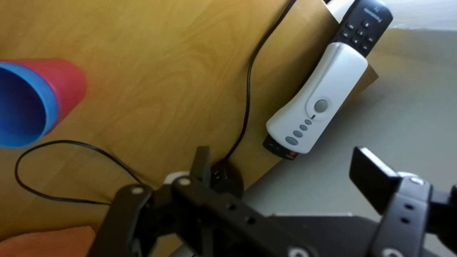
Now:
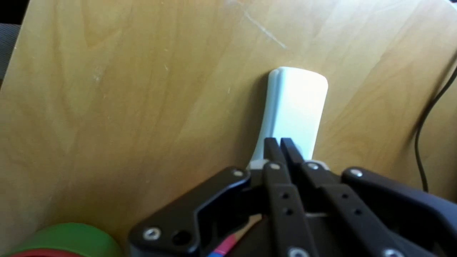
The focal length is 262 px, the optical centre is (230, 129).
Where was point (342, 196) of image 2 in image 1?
on the gripper
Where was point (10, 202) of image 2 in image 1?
out of view
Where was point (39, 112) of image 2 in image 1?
out of view
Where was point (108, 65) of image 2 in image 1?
out of view
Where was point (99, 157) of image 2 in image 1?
out of view
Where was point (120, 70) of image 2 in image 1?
out of view
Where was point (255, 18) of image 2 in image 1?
out of view
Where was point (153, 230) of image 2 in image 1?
on the gripper
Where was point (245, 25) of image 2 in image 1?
out of view
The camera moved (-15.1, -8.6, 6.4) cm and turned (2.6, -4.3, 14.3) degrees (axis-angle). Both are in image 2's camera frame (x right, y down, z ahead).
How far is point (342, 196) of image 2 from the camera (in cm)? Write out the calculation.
Match in image 1: it moves with the camera, so can't triangulate
Depth by eye ≈ 9.7 cm
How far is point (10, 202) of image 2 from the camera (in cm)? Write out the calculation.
Match in image 1: out of view, so can't triangulate
Depth by eye ≈ 24.8 cm
